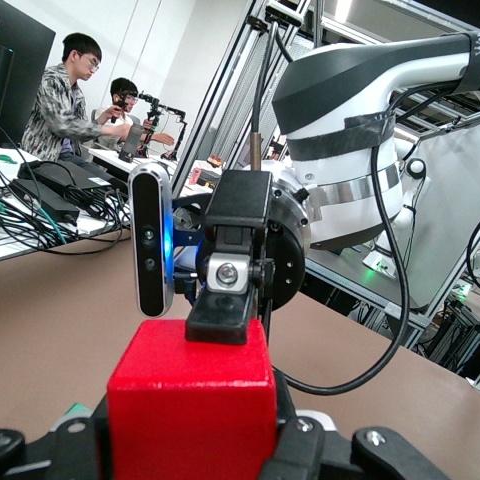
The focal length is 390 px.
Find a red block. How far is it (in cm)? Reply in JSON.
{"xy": [193, 404], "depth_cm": 11.0}
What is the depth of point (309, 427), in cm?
11.3
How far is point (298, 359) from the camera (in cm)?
86.2
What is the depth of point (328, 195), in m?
0.35
